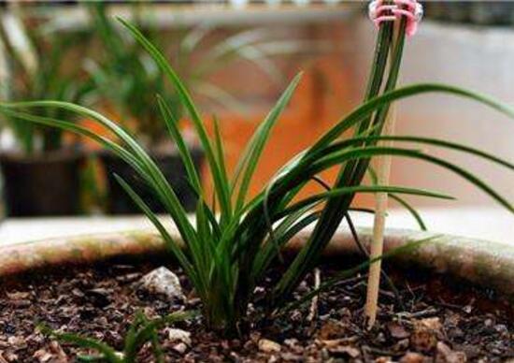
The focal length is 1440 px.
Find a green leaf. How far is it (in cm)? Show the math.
Position in the image: (260, 144)
Edge pixels: (235, 210), (300, 73)
Size in pixels = √((300 - 235)² + (210 - 73)²) = 152 px
True size ≈ 9.6 cm
Distance from the camera = focal length × true size / size in pixels = 1440 × 9.6 / 152 = 90.9 cm
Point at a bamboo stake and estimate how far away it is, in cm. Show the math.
Position in the image: (378, 217)
Edge pixels: (370, 326), (395, 23)
Size in pixels = √((395 - 370)² + (326 - 23)²) = 304 px
True size ≈ 18.8 cm
Distance from the camera = focal length × true size / size in pixels = 1440 × 18.8 / 304 = 89.1 cm
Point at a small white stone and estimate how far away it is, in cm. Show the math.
Position in the image: (163, 283)
Edge pixels: (143, 276), (183, 293)
Size in pixels = √((183 - 143)² + (293 - 276)²) = 43 px
True size ≈ 2.9 cm
Distance from the camera = focal length × true size / size in pixels = 1440 × 2.9 / 43 = 97.1 cm
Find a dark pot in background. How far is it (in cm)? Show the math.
Position in the image: (140, 186)
Edge pixels: (107, 187), (200, 169)
Size in pixels = √((200 - 107)² + (187 - 169)²) = 95 px
True size ≈ 14.8 cm
Distance from the camera = focal length × true size / size in pixels = 1440 × 14.8 / 95 = 224.3 cm
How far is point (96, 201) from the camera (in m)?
2.438
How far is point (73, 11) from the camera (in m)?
3.118
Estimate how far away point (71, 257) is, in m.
0.991
